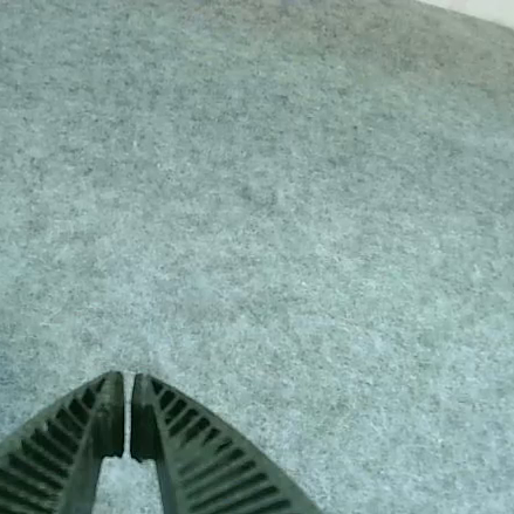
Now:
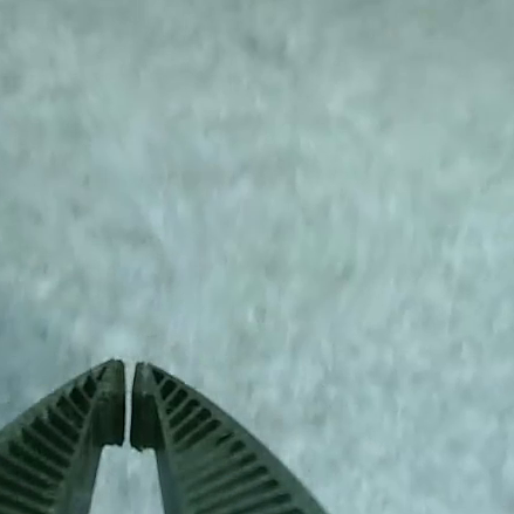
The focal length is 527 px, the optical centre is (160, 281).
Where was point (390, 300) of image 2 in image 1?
[386, 437]
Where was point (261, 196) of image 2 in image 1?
[261, 333]
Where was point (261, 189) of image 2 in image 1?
[261, 326]
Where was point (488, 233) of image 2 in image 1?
[474, 373]
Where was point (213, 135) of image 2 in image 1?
[216, 276]
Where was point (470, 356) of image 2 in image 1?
[466, 496]
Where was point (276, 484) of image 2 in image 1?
on the gripper
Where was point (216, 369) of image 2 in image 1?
hidden
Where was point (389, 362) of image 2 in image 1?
[389, 501]
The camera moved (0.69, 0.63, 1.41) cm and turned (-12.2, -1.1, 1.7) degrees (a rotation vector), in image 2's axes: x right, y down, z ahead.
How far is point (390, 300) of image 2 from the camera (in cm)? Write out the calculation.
Same point in image 1: (386, 437)
Lens distortion: small
Corrected for the turn = (386, 437) rotated by (12.2, 1.1, -1.7) degrees = (392, 315)
Shift in y = 315 − 300 = 15 px
Pixels from centre = 315 − 281 = 34 px
Depth = (focal length × move down − pixels from centre × move ahead) / shift = (527 × 0.63 − 34 × 1.41) / 15 = (332.01 − 47.94) / 15 = 284.07 / 15 = 18.9 cm
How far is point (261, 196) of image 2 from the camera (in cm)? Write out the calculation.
Same point in image 1: (261, 333)
Lens distortion: small
Corrected for the turn = (261, 333) rotated by (12.2, 1.1, -1.7) degrees = (272, 217)
Shift in y = 217 − 196 = 21 px
Pixels from centre = 217 − 281 = -64 px
Depth = (focal length × move down − pixels from centre × move ahead) / shift = (527 × 0.63 − (-64) × 1.41) / 21 = (332.01 − (-90.24)) / 21 = 422.25 / 21 = 20.1 cm
